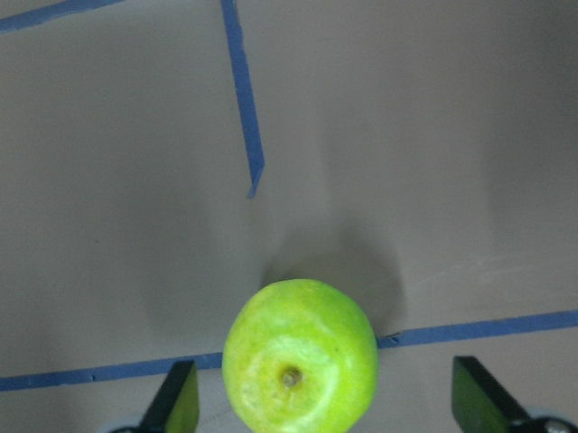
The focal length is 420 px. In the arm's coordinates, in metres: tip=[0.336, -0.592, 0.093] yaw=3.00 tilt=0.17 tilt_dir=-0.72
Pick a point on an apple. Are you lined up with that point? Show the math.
Apple: pixel (300, 354)
Where the gripper would land: (326, 340)
Offset right in the image ≈ -0.012 m
Offset up in the image ≈ -0.007 m
Image right, in the arm's axes = (cos(yaw), sin(yaw)) = (cos(3.00), sin(3.00)) = (-0.990, 0.141)
Image up, in the arm's axes = (-sin(yaw), cos(yaw)) = (-0.141, -0.990)
Move = offset right · image right + offset up · image up = -0.012 · (-0.990, 0.141) + (-0.007) · (-0.141, -0.990) = (0.013, 0.005) m
Goal = tip + move = (0.336, -0.592) + (0.013, 0.005) = (0.349, -0.587) m
Length of the move = √(0.013² + 0.005²) = 0.014 m
Lined up (within 0.02 m)? 0.014 < 0.02, so yes
